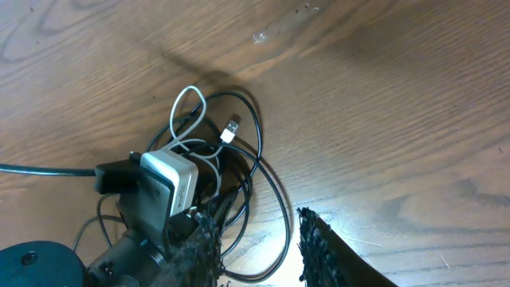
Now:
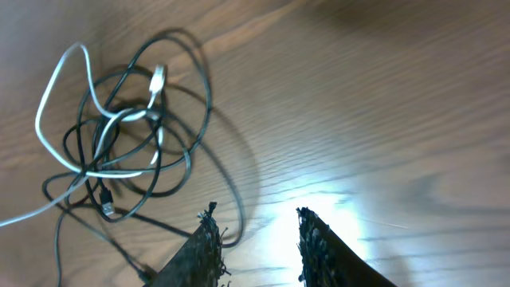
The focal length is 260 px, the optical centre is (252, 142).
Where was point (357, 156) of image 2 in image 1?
[339, 180]
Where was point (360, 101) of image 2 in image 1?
[341, 133]
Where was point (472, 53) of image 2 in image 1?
[428, 98]
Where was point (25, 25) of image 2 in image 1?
[68, 62]
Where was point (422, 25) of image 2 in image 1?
[388, 75]
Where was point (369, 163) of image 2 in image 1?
[350, 187]
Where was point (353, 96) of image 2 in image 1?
[335, 129]
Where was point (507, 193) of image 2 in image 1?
[465, 215]
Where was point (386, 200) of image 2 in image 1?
[365, 220]
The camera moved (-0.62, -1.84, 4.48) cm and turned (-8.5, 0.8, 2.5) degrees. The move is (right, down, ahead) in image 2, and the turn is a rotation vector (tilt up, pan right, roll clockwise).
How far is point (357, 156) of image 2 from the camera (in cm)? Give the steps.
In image 1: (339, 180)
Lens distortion: small
With the camera's turn undone = (339, 180) rotated by (8.5, -0.8, -2.5) degrees = (335, 137)
Shift in x = 335 - 357 = -22 px
Pixels from centre = 335 - 252 = 83 px
Depth = (focal length · move right - pixels from centre · move ahead) / shift = (260 · (-0.62) - 83 · 4.48) / (-22) = (-161.2 - 371.84) / (-22) = -533.04 / (-22) = 24.2 cm
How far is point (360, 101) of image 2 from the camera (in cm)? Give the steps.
In image 1: (341, 133)
Lens distortion: small
With the camera's turn undone = (341, 133) rotated by (8.5, -0.8, -2.5) degrees = (337, 90)
Shift in x = 337 - 360 = -23 px
Pixels from centre = 337 - 252 = 85 px
Depth = (focal length · move right - pixels from centre · move ahead) / shift = (260 · (-0.62) - 85 · 4.48) / (-23) = (-161.2 - 380.8) / (-23) = -542 / (-23) = 23.6 cm
